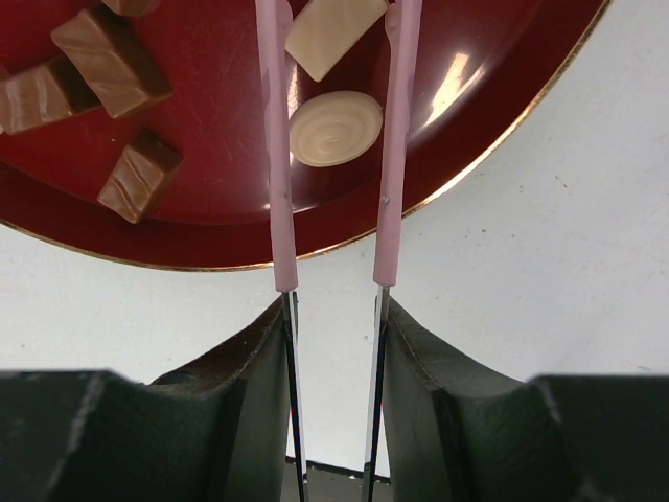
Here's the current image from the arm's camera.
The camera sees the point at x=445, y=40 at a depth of 14.5 cm.
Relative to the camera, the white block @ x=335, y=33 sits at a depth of 13.4 cm.
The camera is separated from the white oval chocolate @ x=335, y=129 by 15.2 cm.
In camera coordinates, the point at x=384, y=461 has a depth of 30.1 cm.
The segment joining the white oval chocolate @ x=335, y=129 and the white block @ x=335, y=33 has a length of 3.2 cm.
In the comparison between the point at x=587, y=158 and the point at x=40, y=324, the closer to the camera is the point at x=587, y=158.
